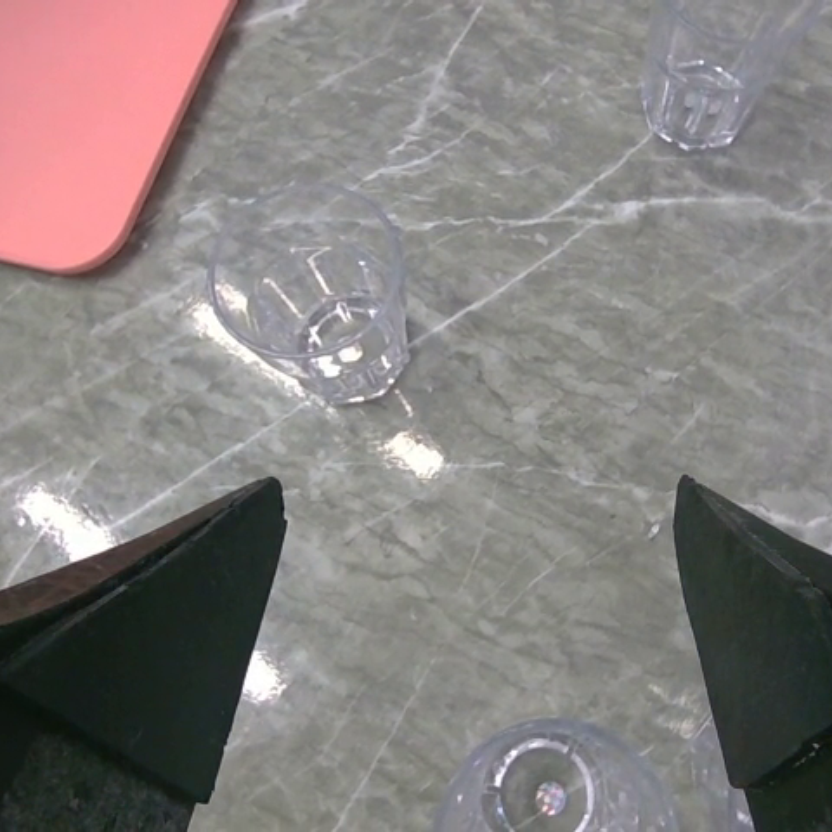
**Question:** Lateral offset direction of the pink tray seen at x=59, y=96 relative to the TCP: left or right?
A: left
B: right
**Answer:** A

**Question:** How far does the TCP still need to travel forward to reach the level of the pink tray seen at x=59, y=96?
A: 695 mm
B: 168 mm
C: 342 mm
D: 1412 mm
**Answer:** C

